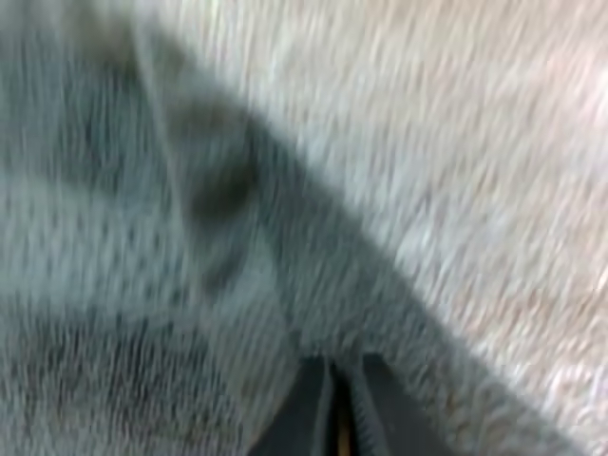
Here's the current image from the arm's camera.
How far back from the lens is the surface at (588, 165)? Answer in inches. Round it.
4
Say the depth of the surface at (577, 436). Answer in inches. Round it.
4
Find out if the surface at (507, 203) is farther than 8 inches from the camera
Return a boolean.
False
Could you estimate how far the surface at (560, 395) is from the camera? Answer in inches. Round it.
4
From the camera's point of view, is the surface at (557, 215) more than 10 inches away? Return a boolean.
False
